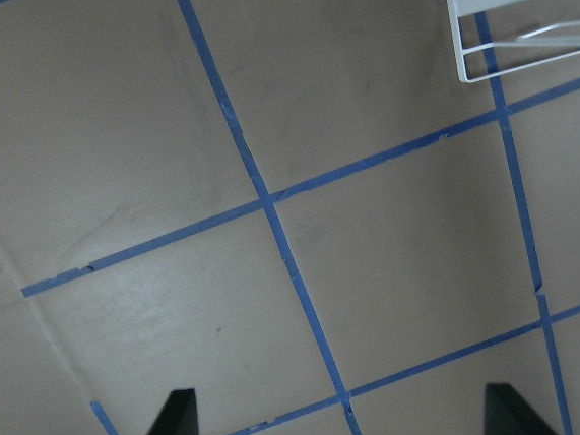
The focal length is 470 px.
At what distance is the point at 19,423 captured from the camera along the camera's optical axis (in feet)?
1.644

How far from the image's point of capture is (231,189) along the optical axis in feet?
1.465

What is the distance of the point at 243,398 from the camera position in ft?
1.683

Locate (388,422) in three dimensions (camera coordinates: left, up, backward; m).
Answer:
(-0.113, -0.235, -0.536)

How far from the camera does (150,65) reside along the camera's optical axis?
41.1 centimetres

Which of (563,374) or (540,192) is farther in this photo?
(563,374)

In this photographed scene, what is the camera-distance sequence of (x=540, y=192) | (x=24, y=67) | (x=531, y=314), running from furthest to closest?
1. (x=531, y=314)
2. (x=540, y=192)
3. (x=24, y=67)

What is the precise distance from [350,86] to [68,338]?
14.56 inches

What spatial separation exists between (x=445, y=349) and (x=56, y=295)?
407 mm

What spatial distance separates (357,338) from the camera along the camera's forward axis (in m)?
0.502

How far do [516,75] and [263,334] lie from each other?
35.3cm

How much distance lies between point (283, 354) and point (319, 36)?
0.317m

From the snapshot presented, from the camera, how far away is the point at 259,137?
17.12 inches

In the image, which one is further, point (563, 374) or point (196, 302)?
point (563, 374)

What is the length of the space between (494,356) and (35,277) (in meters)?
0.487

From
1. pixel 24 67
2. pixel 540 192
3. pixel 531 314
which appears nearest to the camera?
pixel 24 67

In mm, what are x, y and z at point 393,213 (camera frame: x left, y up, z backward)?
(-102, 3, -465)

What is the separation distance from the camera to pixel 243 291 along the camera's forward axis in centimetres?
47.7

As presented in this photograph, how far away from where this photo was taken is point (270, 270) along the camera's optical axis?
18.61 inches

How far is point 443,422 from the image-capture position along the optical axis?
1.777ft

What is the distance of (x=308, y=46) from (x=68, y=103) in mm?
213

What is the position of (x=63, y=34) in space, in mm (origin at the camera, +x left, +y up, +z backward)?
(188, 152, -399)

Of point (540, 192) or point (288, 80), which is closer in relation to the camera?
point (288, 80)
